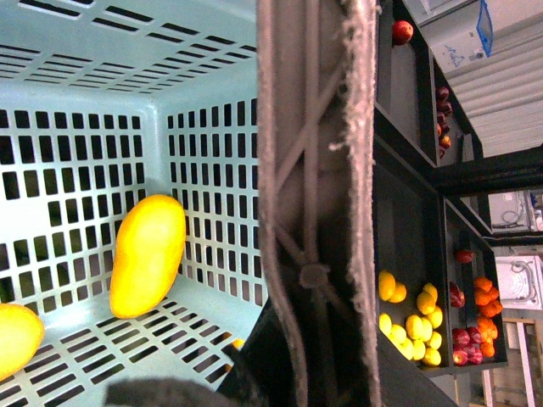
how big is the mango seen at <146, 255> lengthwise
Report lengths in centimeters.
11.2
Does a 4 centimetres opening suffice to grasp the mango seen at <146, 255> across its width? Return a boolean.
false
Depth of the mango seen at <146, 255> from the viewer (centimeters)?
29.8
Checking: how far is the mango seen at <146, 255> from the basket seen at <204, 162> (centimeters)?
9.9
